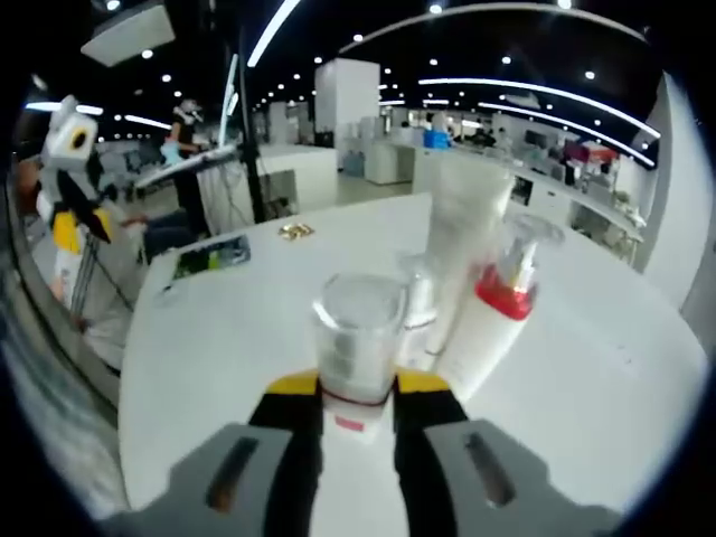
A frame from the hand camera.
| depth of pixel 470,122 | 4.06 m |
| depth of pixel 547,205 | 1.46 m |
| depth of pixel 265,137 | 4.20 m |
| depth of pixel 351,219 | 0.53 m |
| depth of pixel 398,161 | 3.36 m |
| depth of pixel 465,178 | 0.12 m |
